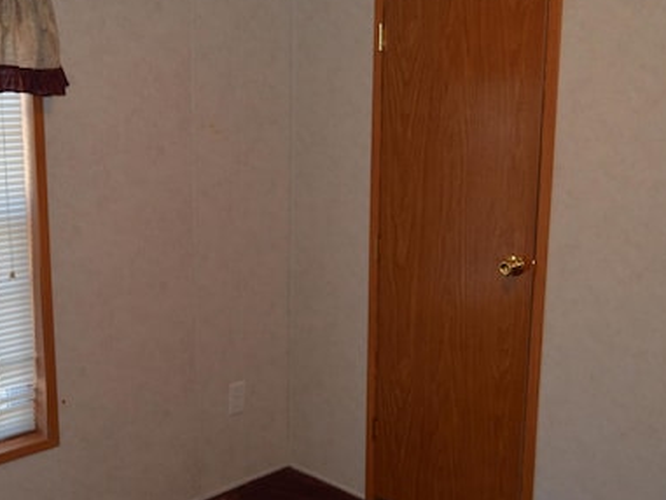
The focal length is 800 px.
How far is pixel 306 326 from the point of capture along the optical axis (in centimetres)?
341

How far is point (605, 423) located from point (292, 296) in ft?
4.49

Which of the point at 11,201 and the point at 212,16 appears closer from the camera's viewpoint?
the point at 11,201

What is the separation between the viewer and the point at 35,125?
2479mm

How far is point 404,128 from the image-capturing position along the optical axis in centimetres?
294

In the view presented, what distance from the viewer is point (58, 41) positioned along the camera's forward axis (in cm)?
247

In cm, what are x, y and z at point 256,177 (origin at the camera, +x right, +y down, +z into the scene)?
(-31, -29, 322)

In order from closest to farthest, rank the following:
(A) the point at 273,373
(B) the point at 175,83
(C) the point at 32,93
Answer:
(C) the point at 32,93 < (B) the point at 175,83 < (A) the point at 273,373

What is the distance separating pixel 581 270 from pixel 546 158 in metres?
0.36

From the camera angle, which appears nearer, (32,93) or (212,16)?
(32,93)

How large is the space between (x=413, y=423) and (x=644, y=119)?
1367mm

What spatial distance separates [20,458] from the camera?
259 centimetres

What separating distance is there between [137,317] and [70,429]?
1.52ft

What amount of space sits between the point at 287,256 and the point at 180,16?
1.09m

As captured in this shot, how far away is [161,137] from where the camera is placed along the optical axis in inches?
113

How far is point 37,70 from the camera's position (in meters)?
2.39

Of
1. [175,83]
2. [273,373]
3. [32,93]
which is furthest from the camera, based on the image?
[273,373]

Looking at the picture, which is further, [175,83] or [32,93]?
[175,83]

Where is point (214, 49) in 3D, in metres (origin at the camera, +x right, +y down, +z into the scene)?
(-0.45, -0.75, 2.99)

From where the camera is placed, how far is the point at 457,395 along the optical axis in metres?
2.93

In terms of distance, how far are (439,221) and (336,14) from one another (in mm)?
902

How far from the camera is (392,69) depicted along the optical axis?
2945 millimetres

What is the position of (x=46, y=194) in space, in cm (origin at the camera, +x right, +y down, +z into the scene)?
(-94, -18, 254)
